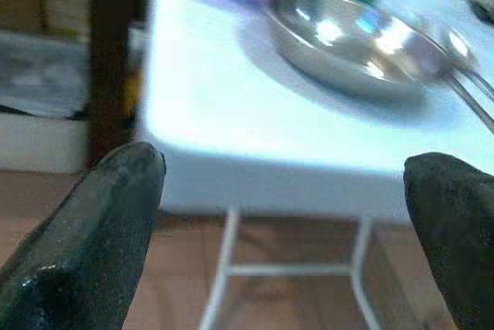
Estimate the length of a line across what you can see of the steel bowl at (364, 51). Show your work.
Real span ≈ 14.4 cm
Endpoints: (266, 11), (433, 80)
Span in pixels = √((433 - 266)² + (80 - 11)²) = 181 px
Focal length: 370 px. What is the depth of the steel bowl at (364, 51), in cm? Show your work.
Depth = focal length · real span / span in pixels = 370 · 14.4 / 181 = 29.4 cm
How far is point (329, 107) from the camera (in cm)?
24.1
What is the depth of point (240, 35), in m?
0.292
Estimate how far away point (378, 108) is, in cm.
25.6
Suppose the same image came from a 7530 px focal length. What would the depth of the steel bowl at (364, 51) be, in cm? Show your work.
Depth = focal length · real span / span in pixels = 7530 · 14.4 / 181 = 599.1 cm
